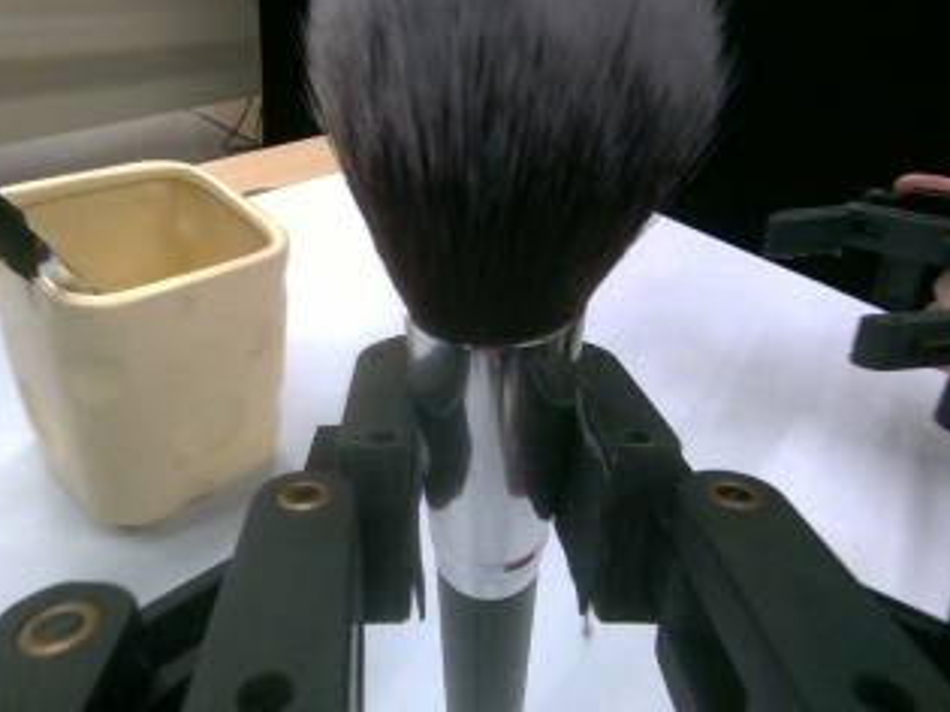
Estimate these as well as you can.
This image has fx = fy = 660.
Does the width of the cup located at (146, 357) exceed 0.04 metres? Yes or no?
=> yes
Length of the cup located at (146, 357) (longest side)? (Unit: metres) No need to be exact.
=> 0.13
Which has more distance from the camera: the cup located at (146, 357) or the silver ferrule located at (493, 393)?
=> cup
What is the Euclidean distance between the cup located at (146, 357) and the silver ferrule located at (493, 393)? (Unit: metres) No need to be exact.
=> 0.15
